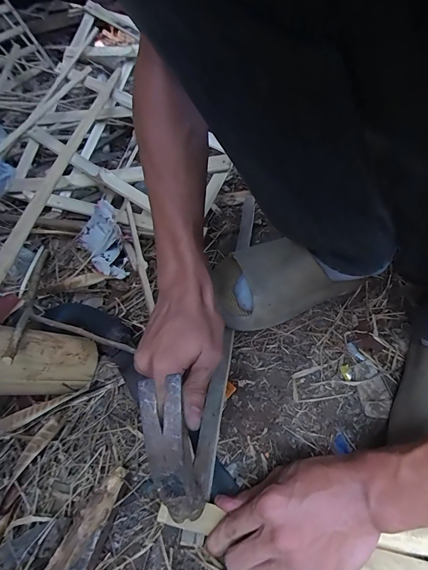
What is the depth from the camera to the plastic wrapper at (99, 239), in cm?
57.1
